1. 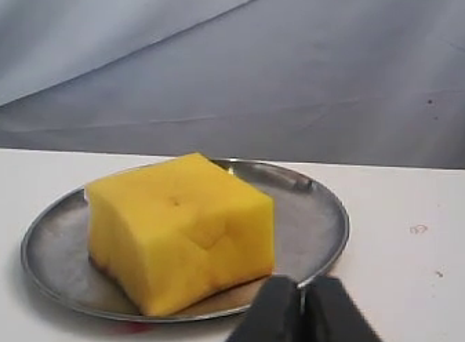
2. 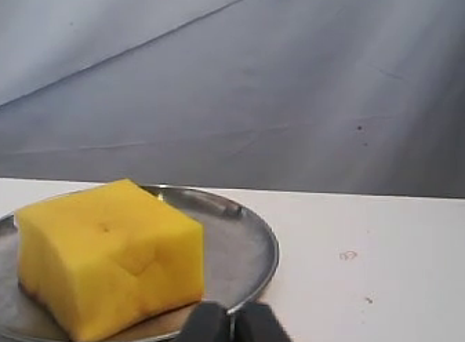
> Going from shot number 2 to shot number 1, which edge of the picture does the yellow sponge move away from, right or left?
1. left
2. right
1
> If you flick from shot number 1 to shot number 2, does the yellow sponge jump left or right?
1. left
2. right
1
